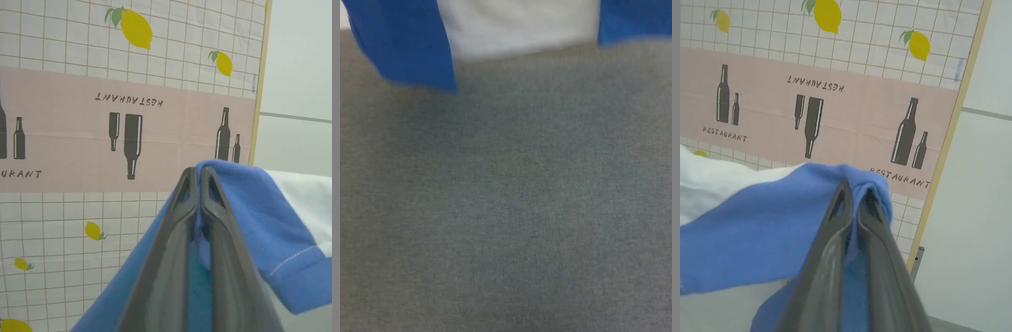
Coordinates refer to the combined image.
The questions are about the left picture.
- Which sits further from the lens, the spot at pixel (x=242, y=127) or the screen @ (x=33, y=139)?
(1) the screen @ (x=33, y=139)
(2) the spot at pixel (x=242, y=127)
- 2
- What distance is the spot at pixel (x=225, y=51) from the camera at?
(1) 284.3 cm
(2) 63.8 cm
(3) 30.2 cm
(4) 134.7 cm
- 2
- Q: distance between the screen @ (x=33, y=139) and the spot at pixel (x=268, y=121)?
(1) 22.5 cm
(2) 151.3 cm
(3) 80.2 cm
(4) 42.5 cm
- 3
- Work out how far the spot at pixel (x=249, y=83) is from the spot at pixel (x=163, y=96).
(1) 54.1 cm
(2) 105.6 cm
(3) 205.9 cm
(4) 27.8 cm
- 4
- What depth would a depth sensor at the camera report for the spot at pixel (x=34, y=21)?
(1) 53.7 cm
(2) 27.2 cm
- 1
